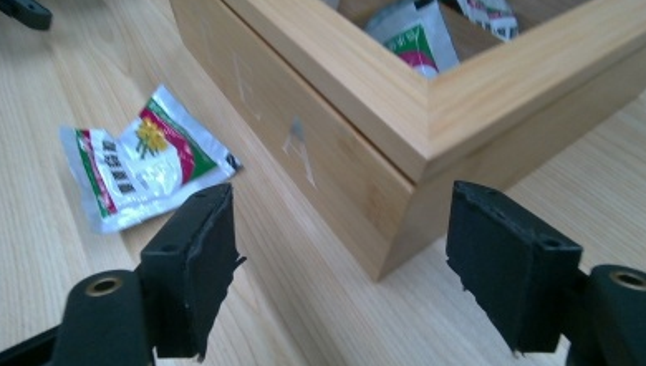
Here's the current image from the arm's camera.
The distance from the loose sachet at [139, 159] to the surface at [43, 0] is 23.0cm.
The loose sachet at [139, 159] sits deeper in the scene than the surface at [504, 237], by 12.4cm.
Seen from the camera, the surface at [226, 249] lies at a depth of 8.6cm.
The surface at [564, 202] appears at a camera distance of 19.4cm.
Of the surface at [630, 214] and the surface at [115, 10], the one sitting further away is the surface at [115, 10].
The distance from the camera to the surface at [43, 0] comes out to 30.4cm.
